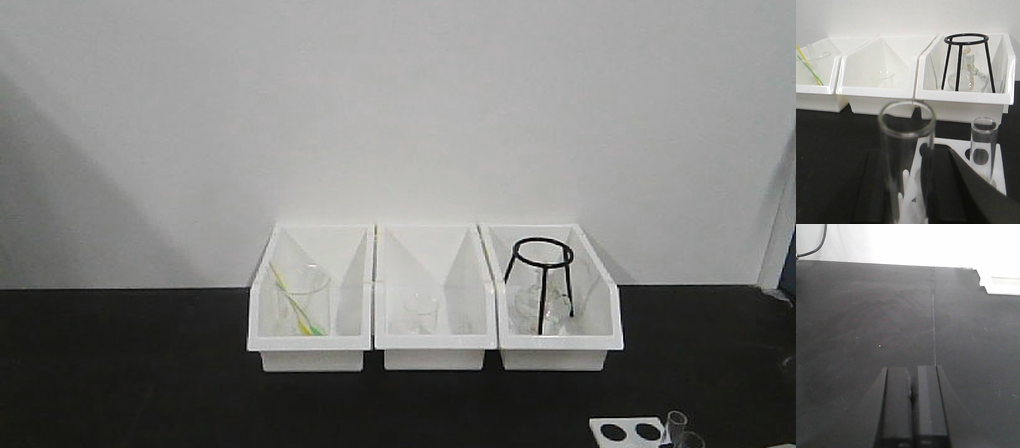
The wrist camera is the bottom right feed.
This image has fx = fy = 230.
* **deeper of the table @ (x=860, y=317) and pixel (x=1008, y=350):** The table @ (x=860, y=317).
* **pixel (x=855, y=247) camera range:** 74.6 cm.
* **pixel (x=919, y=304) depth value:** 51.7 cm.
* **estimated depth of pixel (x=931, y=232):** 70.0 cm.
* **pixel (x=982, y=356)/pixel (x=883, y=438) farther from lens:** Pixel (x=982, y=356).
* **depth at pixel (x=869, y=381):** 32.4 cm.
